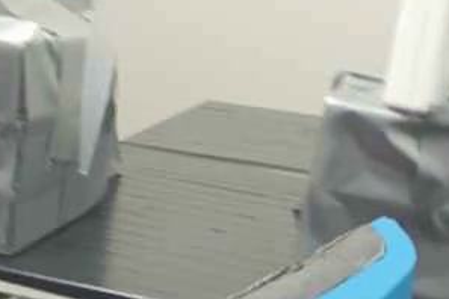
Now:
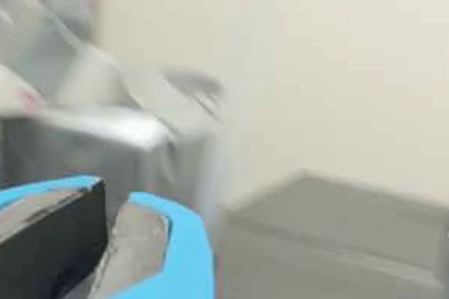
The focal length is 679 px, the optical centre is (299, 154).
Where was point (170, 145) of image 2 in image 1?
[49, 47]
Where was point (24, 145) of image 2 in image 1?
out of view
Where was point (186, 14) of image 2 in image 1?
out of view
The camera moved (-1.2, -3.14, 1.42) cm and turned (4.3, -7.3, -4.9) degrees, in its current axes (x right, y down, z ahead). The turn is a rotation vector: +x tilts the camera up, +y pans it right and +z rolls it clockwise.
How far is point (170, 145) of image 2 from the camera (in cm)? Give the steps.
Match in image 1: (49, 47)
Lens distortion: small
With the camera's turn undone = (49, 47) rotated by (-4.3, 7.3, 4.9) degrees = (152, 85)
Parallax in y = 85 − 145 = -60 px
Pixels from centre = 85 − 154 = -69 px
Depth = (focal length × move down − pixels from centre × move ahead) / parallax = (679 × (-3.14) − (-69) × 1.42) / (-60) = (-2132.06 − (-97.98)) / (-60) = -2034.08 / (-60) = 33.9 cm
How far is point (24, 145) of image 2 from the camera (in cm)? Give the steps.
Match in image 1: out of view, so can't triangulate
Estimated depth ≈ 34.0 cm
